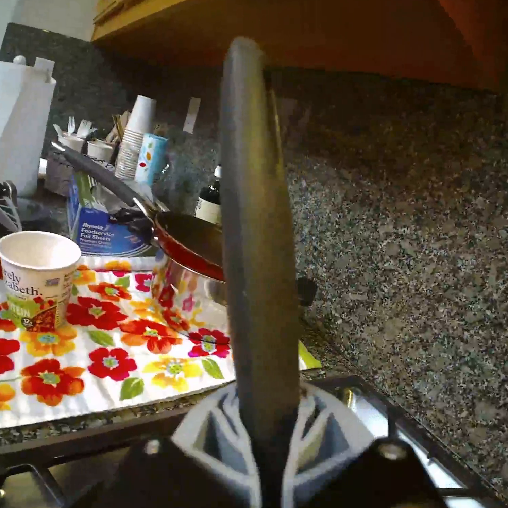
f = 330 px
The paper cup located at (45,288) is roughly 71 millimeters across.
